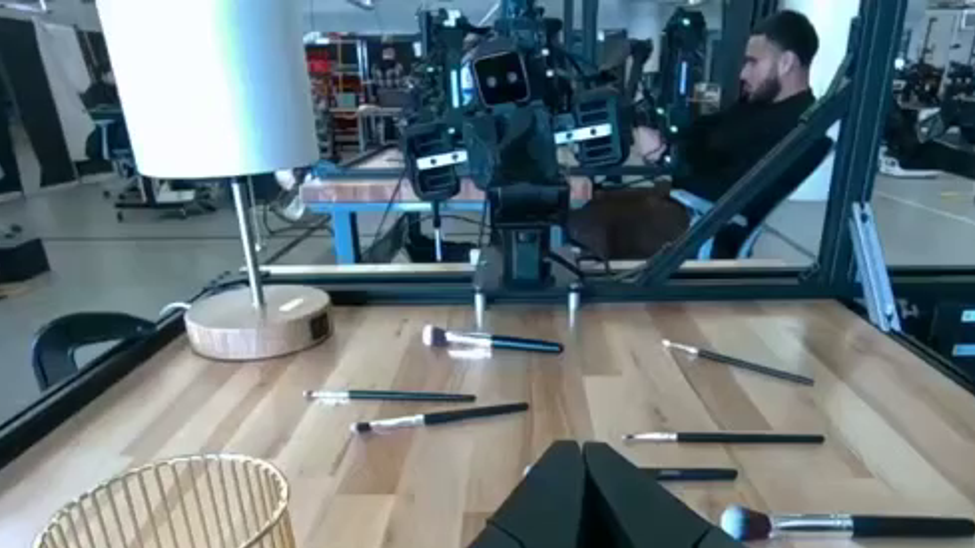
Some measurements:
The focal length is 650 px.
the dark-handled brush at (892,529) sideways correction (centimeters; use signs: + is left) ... -19.4
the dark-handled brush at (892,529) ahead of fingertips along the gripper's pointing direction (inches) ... 8.4
